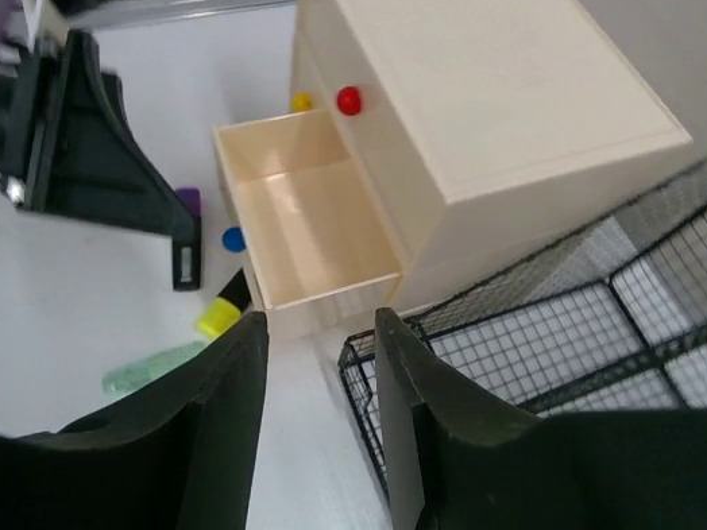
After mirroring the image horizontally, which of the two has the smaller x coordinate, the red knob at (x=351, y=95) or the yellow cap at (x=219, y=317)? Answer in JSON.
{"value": "the red knob"}

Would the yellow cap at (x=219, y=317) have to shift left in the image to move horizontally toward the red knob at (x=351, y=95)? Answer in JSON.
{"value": "no"}

